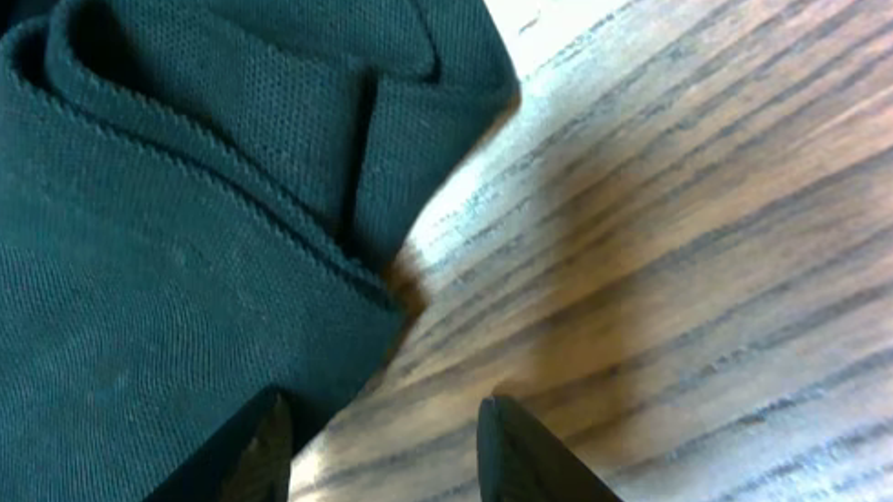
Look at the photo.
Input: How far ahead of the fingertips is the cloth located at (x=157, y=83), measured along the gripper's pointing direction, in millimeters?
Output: about 26mm
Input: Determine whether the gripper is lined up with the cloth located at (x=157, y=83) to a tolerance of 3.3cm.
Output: no
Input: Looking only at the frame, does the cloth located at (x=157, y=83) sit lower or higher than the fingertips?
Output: higher
